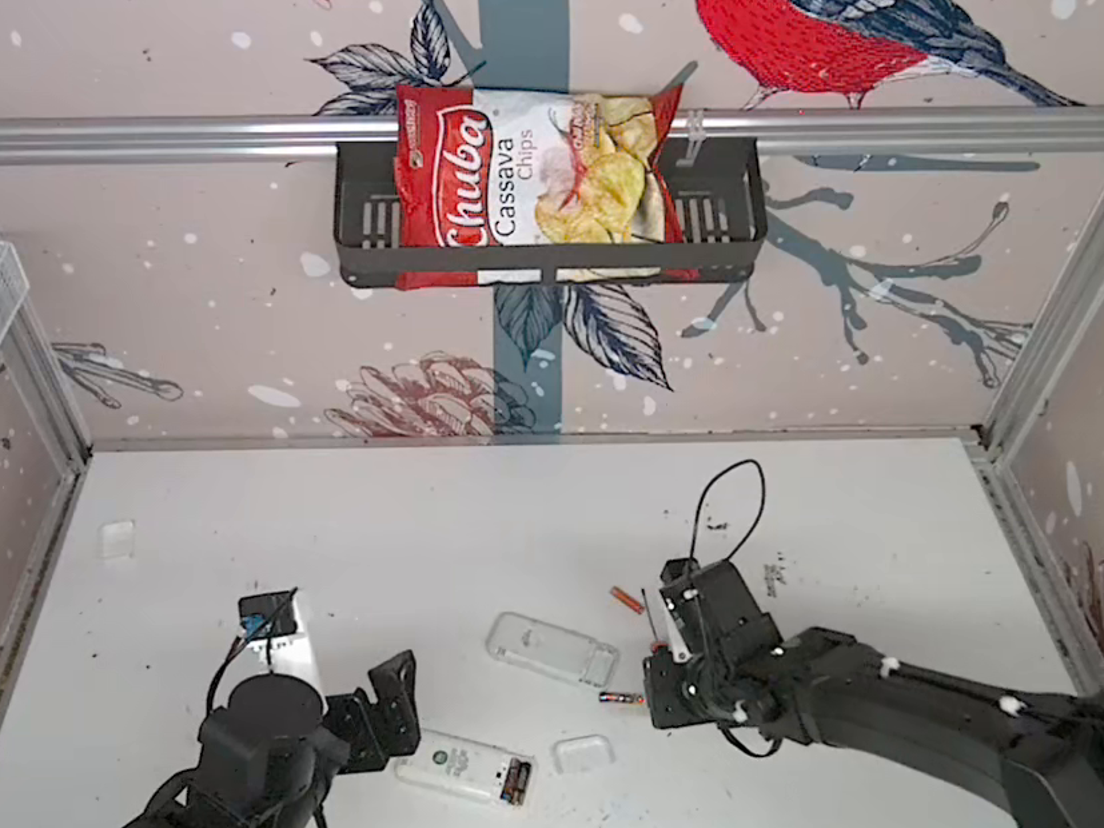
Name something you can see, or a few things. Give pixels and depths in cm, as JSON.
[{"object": "black wire basket", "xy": [724, 195], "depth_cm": 96.8}, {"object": "red cassava chips bag", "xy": [475, 168], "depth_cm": 88.4}]
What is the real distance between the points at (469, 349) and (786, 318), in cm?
38.3
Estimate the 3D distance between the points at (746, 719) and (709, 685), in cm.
9.5
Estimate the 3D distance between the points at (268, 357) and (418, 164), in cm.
38.2
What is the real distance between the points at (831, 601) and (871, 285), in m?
0.369
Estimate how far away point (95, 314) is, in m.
1.142
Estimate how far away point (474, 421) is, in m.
1.261
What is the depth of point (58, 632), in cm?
106.5
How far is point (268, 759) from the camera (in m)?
0.567
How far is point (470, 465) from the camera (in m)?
1.281
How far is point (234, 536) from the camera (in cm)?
113.8
